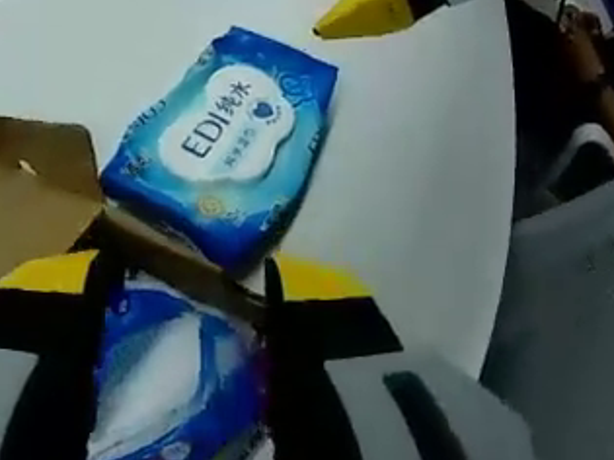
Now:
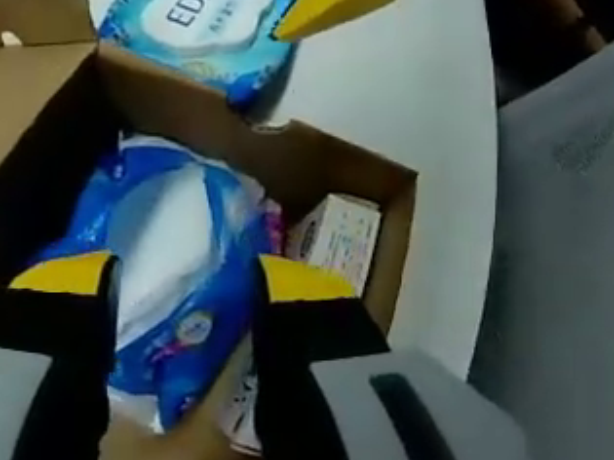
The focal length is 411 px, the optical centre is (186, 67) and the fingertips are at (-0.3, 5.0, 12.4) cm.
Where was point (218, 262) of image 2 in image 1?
[202, 401]
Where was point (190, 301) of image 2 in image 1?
[173, 433]
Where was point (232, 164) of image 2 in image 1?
[228, 312]
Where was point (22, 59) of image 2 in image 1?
[37, 191]
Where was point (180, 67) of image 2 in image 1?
[191, 203]
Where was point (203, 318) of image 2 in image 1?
[183, 445]
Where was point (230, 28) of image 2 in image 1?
[246, 161]
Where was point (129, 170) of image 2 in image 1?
[132, 309]
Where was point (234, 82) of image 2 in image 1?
[242, 223]
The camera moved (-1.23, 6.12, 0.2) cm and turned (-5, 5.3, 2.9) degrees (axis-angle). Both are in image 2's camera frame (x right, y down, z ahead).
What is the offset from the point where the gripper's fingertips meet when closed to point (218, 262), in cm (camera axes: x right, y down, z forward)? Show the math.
Same point in image 1: (202, 401)
Lens distortion: too large to triangulate
Depth by eye ~ 15.2 cm
Right of the camera ~ 1.3 cm
Down from the camera ~ 7.8 cm
Offset = (right, down, depth) - fingertips = (1.3, 7.8, 15.2) - (-0.3, 5.0, 12.4) = (1.6, 2.8, 2.8) cm
Between the fingers? no
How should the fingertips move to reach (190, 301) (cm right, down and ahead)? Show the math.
Same point in image 1: (173, 433)
Lens distortion: too large to triangulate
Depth by eye ~ 14.2 cm
Right of the camera ~ 0.1 cm
Down from the camera ~ 9.1 cm
Offset = (right, down, depth) - fingertips = (0.1, 9.1, 14.2) - (-0.3, 5.0, 12.4) = (0.4, 4.1, 1.8) cm
Between the fingers? no
